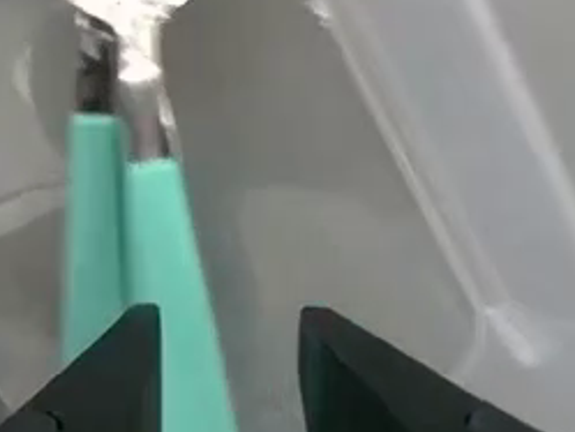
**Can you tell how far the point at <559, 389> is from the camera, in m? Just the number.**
0.204

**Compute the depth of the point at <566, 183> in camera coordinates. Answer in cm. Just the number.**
18.5

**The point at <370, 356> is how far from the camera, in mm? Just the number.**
89

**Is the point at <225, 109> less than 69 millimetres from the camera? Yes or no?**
no

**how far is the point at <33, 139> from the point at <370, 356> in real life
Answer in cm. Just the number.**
11.2

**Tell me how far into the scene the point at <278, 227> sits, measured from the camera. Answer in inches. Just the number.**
7.2

